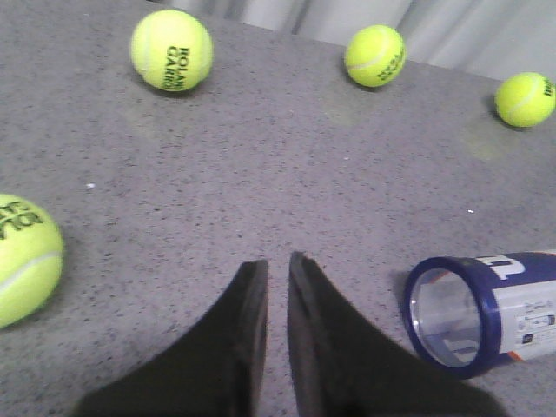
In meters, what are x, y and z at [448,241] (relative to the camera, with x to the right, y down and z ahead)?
(0.153, 0.047, 0.387)

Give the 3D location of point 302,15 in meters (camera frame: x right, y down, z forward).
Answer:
(0.030, -0.215, 0.528)

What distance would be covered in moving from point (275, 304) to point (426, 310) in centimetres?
12.1

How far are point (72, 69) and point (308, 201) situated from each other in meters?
0.232

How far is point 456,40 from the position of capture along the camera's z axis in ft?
1.853

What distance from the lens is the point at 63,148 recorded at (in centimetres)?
31.6

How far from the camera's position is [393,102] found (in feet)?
1.637

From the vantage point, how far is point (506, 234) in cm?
41.8

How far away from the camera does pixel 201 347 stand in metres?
0.072

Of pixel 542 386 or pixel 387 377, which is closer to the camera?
pixel 387 377

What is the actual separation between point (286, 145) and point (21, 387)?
0.873 ft

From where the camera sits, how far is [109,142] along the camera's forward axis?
334 mm

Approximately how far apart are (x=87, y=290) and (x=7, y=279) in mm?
66

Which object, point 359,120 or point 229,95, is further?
point 359,120

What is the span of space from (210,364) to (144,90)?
352mm

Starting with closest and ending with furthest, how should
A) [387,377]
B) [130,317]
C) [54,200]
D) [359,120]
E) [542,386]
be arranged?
[387,377]
[130,317]
[54,200]
[542,386]
[359,120]

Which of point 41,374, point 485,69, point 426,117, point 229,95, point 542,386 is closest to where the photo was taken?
point 41,374

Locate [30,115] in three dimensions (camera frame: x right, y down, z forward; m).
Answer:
(-0.188, -0.055, 0.325)

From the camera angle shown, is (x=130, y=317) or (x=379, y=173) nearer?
(x=130, y=317)

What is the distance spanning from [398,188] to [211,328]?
35.5cm

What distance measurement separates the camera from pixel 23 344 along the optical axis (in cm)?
23.2

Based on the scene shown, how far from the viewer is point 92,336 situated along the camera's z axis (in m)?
0.246

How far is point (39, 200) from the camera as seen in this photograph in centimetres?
28.5
